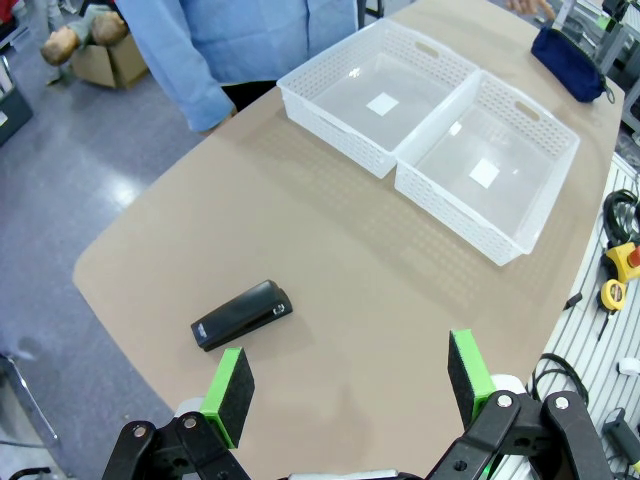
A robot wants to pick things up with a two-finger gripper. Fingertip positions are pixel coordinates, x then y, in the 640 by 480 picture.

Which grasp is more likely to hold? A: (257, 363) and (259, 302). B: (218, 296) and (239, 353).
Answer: B

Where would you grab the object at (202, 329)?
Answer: [[235, 294], [248, 340]]

